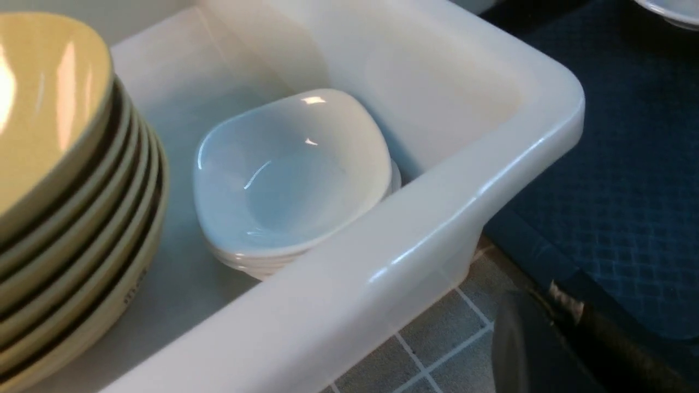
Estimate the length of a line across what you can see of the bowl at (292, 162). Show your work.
Real span ≈ 12.4 cm
Edge pixels: (196, 210), (385, 142)
Span in pixels = √((385 − 196)² + (210 − 142)²) = 201 px
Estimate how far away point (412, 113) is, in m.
0.298
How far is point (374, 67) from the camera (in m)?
0.306
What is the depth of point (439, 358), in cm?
28.8
